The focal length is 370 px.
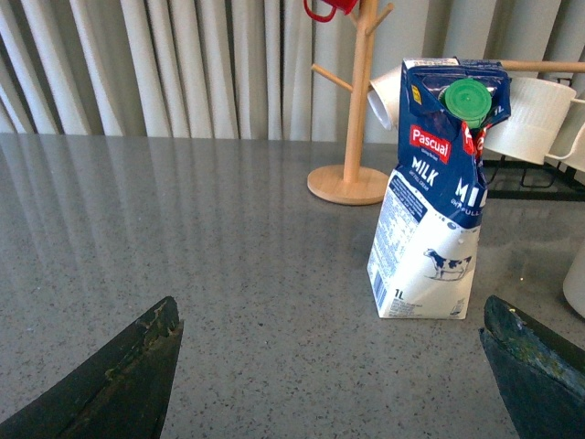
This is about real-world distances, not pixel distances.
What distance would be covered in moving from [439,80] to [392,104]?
220 millimetres

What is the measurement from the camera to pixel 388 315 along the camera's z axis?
304 mm

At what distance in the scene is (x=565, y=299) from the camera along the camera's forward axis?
33.9 cm

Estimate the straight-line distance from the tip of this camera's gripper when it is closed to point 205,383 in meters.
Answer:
0.18

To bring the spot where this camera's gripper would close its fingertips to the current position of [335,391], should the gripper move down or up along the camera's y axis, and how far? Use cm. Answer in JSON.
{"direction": "down", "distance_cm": 9.0}

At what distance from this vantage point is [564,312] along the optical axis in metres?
0.32

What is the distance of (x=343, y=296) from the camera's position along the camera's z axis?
1.084ft

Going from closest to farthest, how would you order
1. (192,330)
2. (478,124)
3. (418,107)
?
(478,124) < (418,107) < (192,330)

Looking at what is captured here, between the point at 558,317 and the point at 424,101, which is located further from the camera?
the point at 558,317

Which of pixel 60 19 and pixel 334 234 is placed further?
pixel 60 19

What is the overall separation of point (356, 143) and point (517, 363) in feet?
1.45

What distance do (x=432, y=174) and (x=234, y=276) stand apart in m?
0.20

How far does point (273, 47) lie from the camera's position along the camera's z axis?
0.65m

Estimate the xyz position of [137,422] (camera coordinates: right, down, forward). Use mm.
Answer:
(-33, 42, 78)

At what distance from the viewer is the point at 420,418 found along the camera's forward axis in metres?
0.23

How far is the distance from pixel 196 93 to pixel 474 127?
1.918 feet

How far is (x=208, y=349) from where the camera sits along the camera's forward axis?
271 mm

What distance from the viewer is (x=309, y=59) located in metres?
0.66

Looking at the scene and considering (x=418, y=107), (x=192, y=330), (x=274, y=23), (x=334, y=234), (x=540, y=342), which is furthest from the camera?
(x=274, y=23)

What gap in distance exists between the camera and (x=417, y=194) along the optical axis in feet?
0.91

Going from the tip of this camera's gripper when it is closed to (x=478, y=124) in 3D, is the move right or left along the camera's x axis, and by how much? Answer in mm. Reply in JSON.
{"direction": "right", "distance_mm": 107}

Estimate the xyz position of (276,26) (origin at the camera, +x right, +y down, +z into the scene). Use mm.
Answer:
(-28, -345, 631)

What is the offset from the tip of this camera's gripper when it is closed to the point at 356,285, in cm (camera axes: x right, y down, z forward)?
(5.2, 3.6, 24.3)

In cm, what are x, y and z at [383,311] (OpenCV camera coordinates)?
(7.5, 7.1, 30.2)

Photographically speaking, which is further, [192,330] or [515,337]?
[192,330]

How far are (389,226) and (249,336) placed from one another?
146 mm

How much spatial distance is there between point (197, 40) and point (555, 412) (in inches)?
28.39
